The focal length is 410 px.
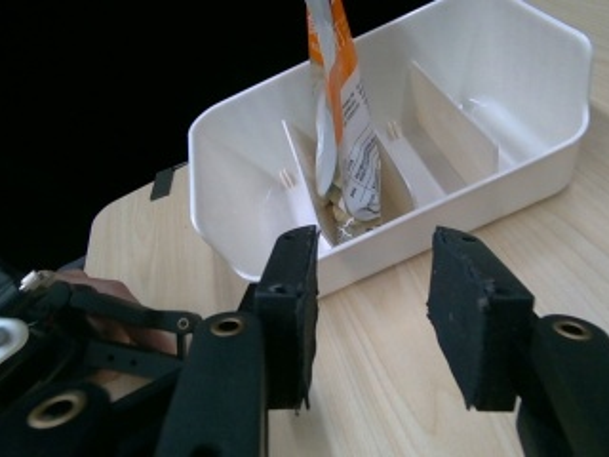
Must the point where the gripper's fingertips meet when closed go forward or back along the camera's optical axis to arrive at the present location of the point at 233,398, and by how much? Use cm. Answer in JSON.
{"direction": "back", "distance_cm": 5.5}

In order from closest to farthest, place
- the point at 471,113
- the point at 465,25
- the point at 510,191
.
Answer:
the point at 510,191 < the point at 465,25 < the point at 471,113

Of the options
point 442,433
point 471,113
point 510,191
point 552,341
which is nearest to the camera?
point 552,341

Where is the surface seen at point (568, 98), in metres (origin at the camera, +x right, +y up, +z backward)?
(0.159, 0.079, -0.237)

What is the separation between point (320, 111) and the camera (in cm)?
29.5

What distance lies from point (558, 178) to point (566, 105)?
0.148ft

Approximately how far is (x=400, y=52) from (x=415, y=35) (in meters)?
0.02

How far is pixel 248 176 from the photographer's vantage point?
0.35m

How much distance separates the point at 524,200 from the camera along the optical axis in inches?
9.76

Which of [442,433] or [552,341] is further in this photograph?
[442,433]

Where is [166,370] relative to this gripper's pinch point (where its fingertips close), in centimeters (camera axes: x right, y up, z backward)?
(-7.7, -5.4, -7.4)

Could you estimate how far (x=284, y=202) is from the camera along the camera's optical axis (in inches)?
13.97

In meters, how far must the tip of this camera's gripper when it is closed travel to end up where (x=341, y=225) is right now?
0.14

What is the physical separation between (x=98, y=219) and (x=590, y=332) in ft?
1.57

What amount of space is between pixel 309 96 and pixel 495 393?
27.7cm

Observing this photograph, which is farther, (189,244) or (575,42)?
(189,244)

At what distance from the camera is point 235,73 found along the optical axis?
3.382 ft

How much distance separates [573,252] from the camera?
228 mm

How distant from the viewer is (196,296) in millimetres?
329

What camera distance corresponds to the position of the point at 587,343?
0.06 meters

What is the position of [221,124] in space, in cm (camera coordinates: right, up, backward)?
(-6.2, 7.9, -31.8)

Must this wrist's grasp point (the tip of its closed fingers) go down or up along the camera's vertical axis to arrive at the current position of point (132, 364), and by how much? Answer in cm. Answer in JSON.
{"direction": "down", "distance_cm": 5.2}

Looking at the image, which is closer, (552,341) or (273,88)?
(552,341)

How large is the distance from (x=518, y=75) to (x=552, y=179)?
9.0 cm

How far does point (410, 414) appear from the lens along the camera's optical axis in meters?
0.21

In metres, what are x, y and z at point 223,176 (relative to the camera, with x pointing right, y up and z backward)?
(-0.060, 0.039, -0.315)

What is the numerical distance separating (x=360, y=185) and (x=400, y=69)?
0.439ft
